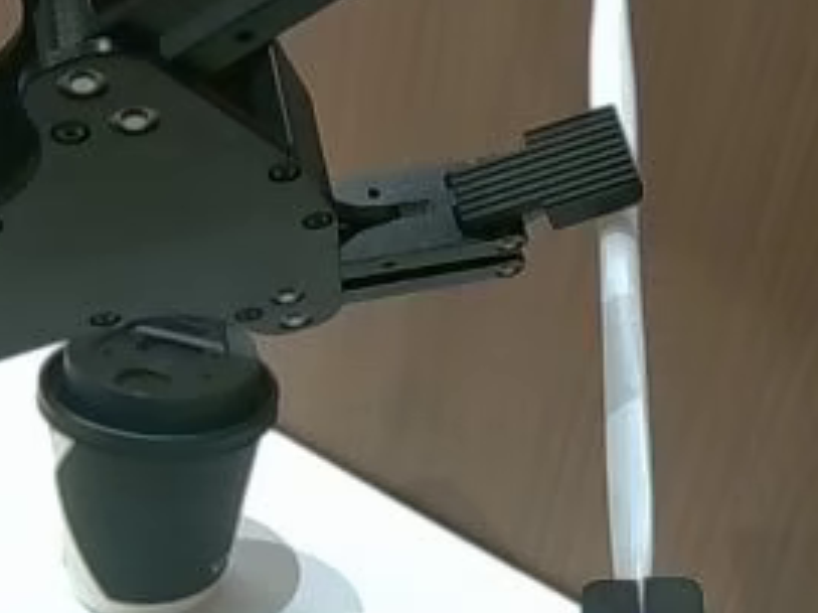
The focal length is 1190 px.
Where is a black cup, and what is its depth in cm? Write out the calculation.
Pixel: (161, 487)
Endpoints: (58, 486), (259, 443)
Size in pixels = sqrt((259 - 58)^2 + (486 - 443)^2) = 206 px
Real size ≈ 7.5 cm
Depth = focal length * real size / size in pixels = 1190 * 7.5 / 206 = 43.3 cm
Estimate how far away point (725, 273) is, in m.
0.470
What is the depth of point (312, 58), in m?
0.554
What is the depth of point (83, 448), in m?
0.424
